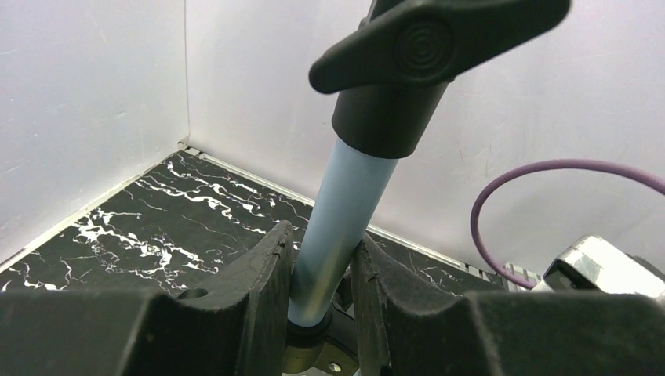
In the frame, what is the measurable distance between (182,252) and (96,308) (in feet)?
1.720

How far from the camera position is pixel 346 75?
0.252 ft

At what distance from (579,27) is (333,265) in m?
0.512

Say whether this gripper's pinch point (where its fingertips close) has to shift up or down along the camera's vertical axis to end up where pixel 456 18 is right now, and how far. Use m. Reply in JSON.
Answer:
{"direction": "up", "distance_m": 0.052}

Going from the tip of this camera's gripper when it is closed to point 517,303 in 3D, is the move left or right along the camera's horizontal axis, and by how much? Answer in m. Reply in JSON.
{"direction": "right", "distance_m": 0.021}

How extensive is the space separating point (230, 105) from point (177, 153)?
0.148m

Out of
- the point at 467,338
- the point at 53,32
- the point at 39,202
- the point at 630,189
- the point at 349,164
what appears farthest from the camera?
the point at 630,189

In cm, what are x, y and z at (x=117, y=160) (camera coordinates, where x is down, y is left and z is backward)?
(-5.2, 35.5, -57.0)

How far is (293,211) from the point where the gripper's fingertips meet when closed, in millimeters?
504

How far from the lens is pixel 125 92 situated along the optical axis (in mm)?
538

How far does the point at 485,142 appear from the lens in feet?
1.816

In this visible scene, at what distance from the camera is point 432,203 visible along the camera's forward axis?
0.646 m

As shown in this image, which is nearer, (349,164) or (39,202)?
(349,164)

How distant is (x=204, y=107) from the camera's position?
692mm

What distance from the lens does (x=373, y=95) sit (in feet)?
0.272

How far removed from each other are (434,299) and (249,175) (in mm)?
658

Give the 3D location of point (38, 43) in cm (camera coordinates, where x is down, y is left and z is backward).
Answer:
(-17.2, 33.6, -39.0)

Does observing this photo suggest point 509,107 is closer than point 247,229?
Yes

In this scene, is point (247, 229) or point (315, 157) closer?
point (247, 229)

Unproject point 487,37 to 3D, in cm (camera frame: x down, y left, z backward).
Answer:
(-3.1, -3.2, -6.8)

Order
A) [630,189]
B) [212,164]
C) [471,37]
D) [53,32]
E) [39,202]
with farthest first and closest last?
[212,164]
[630,189]
[39,202]
[53,32]
[471,37]

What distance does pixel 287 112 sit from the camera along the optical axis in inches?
25.04

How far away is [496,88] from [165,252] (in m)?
0.552

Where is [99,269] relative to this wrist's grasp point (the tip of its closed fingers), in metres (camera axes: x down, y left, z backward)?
(0.089, 0.306, -0.308)

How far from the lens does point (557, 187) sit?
0.557 m

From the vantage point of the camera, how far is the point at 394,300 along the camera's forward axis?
0.067 m

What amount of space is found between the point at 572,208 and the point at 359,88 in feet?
2.098
